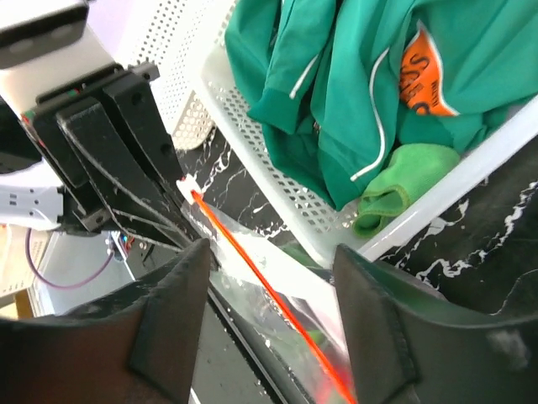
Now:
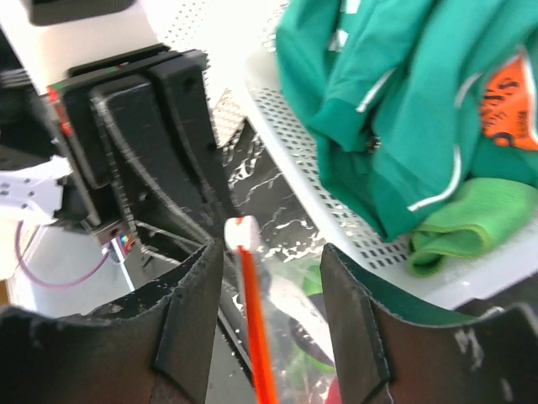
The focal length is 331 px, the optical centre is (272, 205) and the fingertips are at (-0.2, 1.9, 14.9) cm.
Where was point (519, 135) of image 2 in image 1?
[433, 103]
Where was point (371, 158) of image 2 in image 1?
[318, 138]
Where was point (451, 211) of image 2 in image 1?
[385, 177]
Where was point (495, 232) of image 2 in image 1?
[412, 191]
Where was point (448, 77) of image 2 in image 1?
[354, 59]
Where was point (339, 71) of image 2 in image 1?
[271, 65]
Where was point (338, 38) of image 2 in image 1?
[276, 34]
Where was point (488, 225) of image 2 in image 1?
[407, 186]
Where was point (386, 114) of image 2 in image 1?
[319, 97]
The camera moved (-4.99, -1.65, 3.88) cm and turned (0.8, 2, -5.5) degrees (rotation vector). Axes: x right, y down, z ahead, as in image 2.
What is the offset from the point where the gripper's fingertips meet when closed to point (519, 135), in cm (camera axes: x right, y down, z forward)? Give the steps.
Same point in image 1: (433, 103)
Lens distortion: small
Corrected for the turn = (433, 103) rotated by (-0.8, -2, 5.5) degrees = (427, 125)
Disparity in x = 427 - 519 = -92 px
Pixels from centre = 427 - 272 = 155 px
Depth = (focal length · move right - pixels from centre · move ahead) / disparity = (331 · (-4.99) - 155 · 3.88) / (-92) = (-1651.69 - 601.4) / (-92) = -2253.09 / (-92) = 24.5 cm
Right of the camera ≈ 18.6 cm
Down from the camera ≈ -5.3 cm
From the fingertips = (right, down, depth) - fingertips = (18.6, -5.3, 24.5) - (-0.2, 1.9, 14.9) = (18.8, -7.2, 9.6) cm
Would the fingertips close on that exact spot? no
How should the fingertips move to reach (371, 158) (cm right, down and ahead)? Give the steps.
Same point in image 1: (318, 138)
Lens distortion: small
Corrected for the turn = (318, 138) rotated by (-0.8, -2, 5.5) degrees = (312, 147)
Disparity in x = 312 - 371 = -59 px
Pixels from centre = 312 - 272 = 40 px
Depth = (focal length · move right - pixels from centre · move ahead) / disparity = (331 · (-4.99) - 40 · 3.88) / (-59) = (-1651.69 - 155.2) / (-59) = -1806.89 / (-59) = 30.6 cm
Right of the camera = (x - centre x) · depth / focal length = (371 - 272) · 30.6 / 331 = 9.2 cm
Down from the camera = (y - centre y) · depth / focal length = (158 - 205) · 30.6 / 331 = -4.3 cm
From the fingertips = (right, down, depth) - fingertips = (9.2, -4.3, 30.6) - (-0.2, 1.9, 14.9) = (9.4, -6.2, 15.7) cm
Would the fingertips close on that exact spot? no
